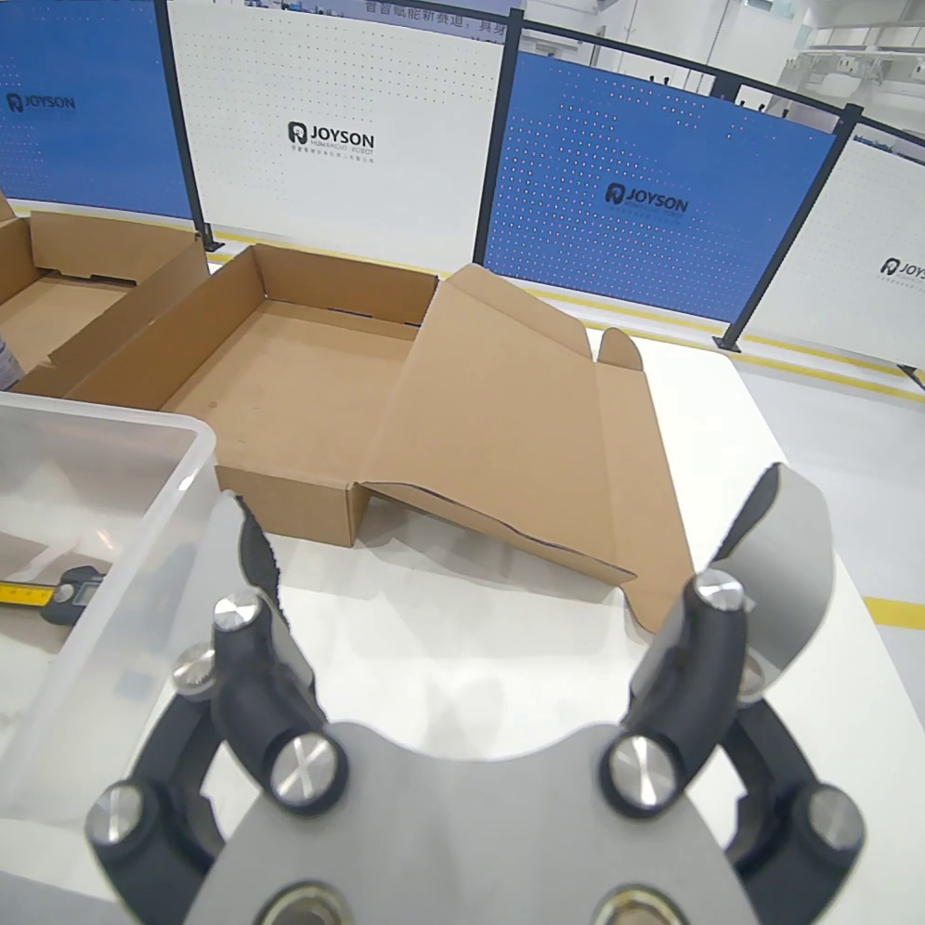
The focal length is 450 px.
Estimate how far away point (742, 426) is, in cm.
50.0
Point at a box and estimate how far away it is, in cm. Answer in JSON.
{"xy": [486, 417], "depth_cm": 35.7}
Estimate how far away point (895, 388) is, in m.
2.406
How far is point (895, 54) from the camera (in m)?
2.164
